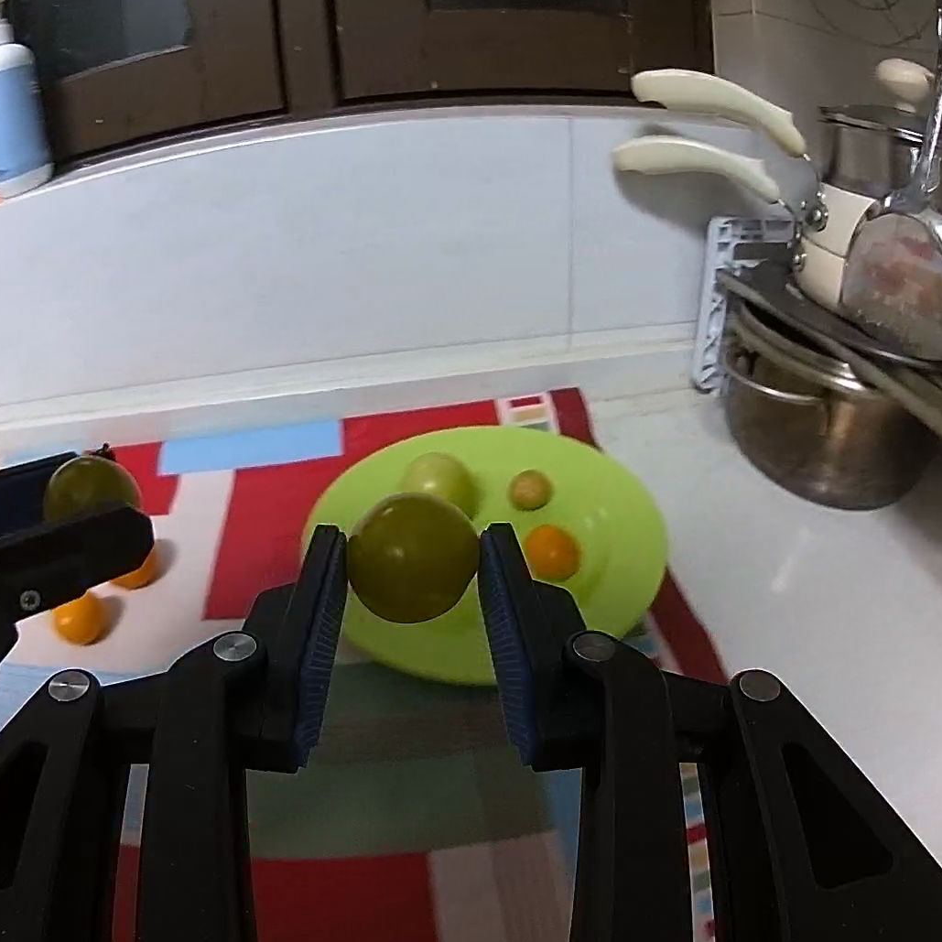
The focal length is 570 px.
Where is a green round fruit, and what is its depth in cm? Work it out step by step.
Position in the image: (416, 549)
Endpoints: (359, 525), (463, 591)
Apparent size = sqrt((463 - 359)^2 + (591 - 525)^2) = 123 px
Actual size ≈ 2.6 cm
Depth = focal length * actual size / apparent size = 570 * 2.6 / 123 = 12.0 cm
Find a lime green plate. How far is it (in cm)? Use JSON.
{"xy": [614, 520], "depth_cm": 33.4}
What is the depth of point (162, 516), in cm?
39.1
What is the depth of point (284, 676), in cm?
7.4
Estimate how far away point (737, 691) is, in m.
0.063
